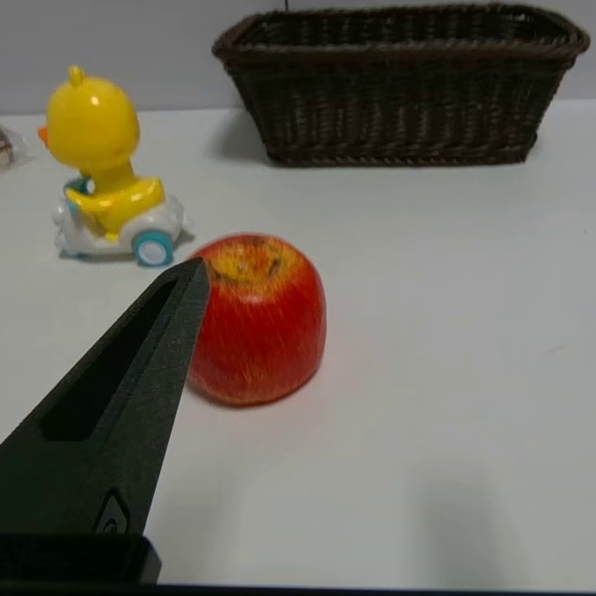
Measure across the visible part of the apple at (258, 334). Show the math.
Actual span ~ 8.7 cm
Edges: (255, 405), (263, 235)
Apparent span = sqrt((263 - 255)**2 + (405 - 235)**2) = 170 px
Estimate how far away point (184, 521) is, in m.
0.236
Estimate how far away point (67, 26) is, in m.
0.596
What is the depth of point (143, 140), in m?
0.581
